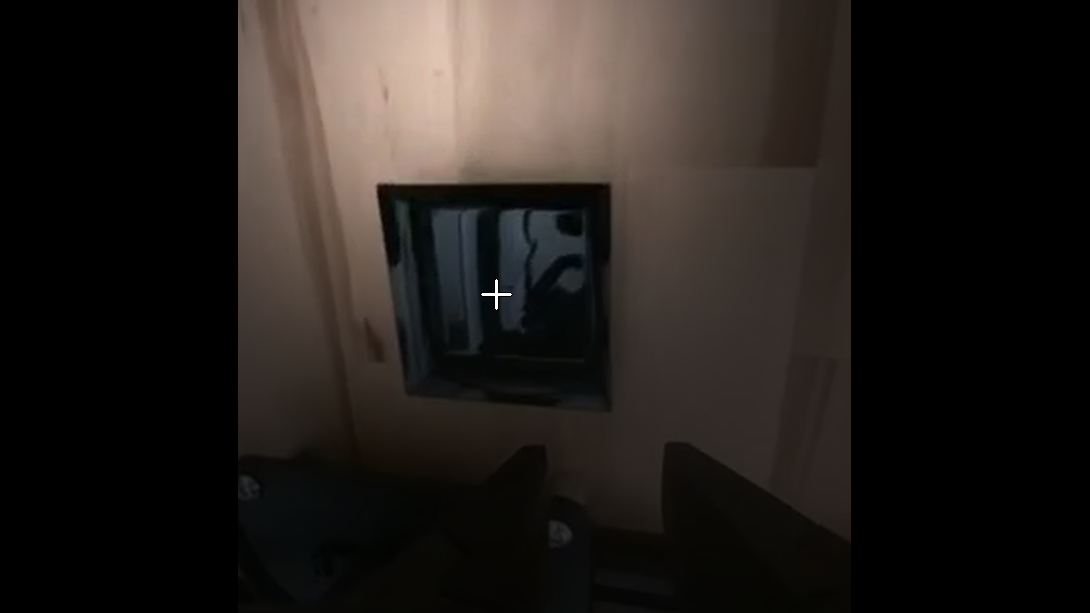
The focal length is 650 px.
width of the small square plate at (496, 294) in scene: 5.9 centimetres.
